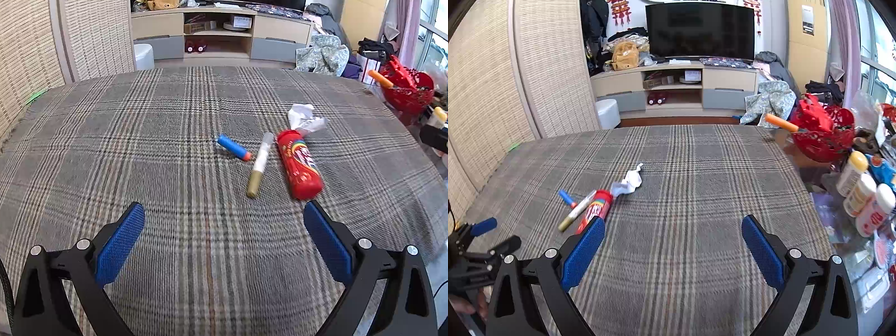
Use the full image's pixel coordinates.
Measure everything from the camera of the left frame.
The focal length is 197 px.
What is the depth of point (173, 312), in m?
0.115
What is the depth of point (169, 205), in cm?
19.0
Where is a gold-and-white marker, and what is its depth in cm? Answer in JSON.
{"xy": [258, 166], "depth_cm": 22.2}
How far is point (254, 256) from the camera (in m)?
0.158
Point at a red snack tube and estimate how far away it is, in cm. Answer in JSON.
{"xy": [299, 164], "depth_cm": 20.7}
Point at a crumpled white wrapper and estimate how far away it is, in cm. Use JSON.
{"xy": [304, 118], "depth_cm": 27.9}
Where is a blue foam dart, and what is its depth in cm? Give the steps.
Location: (234, 152)
Edge pixels: (217, 137), (250, 158)
Size in the image = sqrt((250 - 217)^2 + (158 - 137)^2) = 39 px
Actual size ≈ 4.6 cm
Depth = focal length * actual size / size in the image = 197 * 4.6 / 39 = 23.2 cm
